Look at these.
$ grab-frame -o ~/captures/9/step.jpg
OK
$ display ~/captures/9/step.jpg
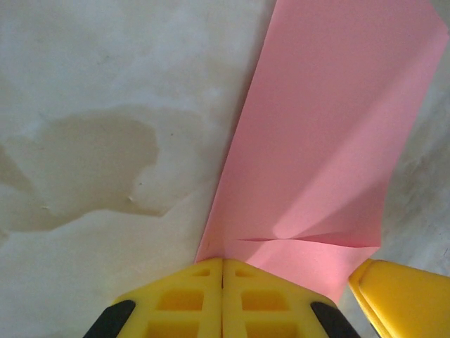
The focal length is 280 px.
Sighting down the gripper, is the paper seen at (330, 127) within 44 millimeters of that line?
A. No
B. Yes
A. No
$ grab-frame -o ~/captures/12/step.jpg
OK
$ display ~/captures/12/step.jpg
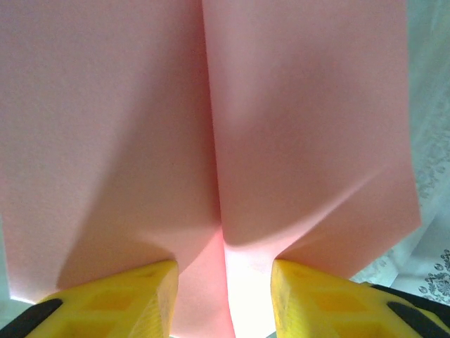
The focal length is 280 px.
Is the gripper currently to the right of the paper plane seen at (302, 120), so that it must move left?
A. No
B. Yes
A. No
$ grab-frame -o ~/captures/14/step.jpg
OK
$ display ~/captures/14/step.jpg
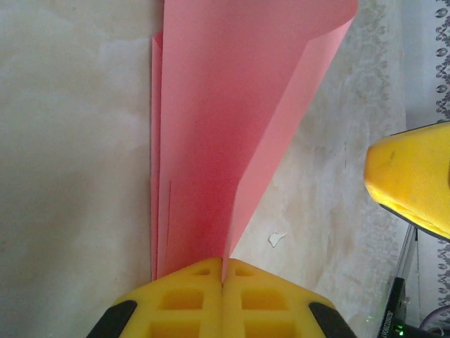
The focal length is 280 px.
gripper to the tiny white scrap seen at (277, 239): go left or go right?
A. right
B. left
A. right
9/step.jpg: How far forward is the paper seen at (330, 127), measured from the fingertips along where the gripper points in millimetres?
28 millimeters
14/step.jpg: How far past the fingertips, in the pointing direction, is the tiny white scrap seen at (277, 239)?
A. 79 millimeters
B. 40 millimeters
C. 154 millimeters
B. 40 millimeters
